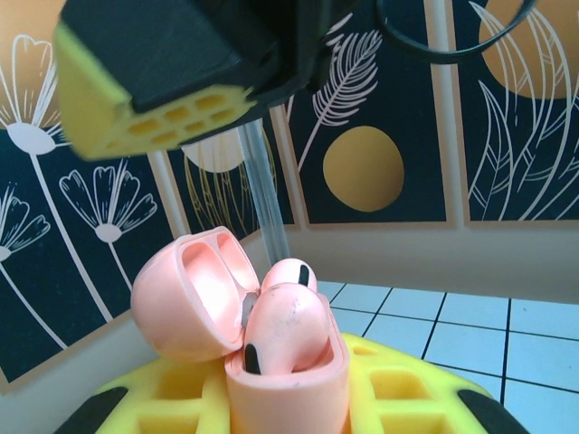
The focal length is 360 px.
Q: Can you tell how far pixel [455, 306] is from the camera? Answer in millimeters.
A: 604 mm.
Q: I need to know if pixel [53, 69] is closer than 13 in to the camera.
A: No.
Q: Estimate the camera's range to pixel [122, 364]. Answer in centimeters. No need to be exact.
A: 59 cm.
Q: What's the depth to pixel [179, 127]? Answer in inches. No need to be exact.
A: 5 in.
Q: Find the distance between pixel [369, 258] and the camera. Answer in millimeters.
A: 801 mm.
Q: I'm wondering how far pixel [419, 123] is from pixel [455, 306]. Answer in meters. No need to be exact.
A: 0.33 m.
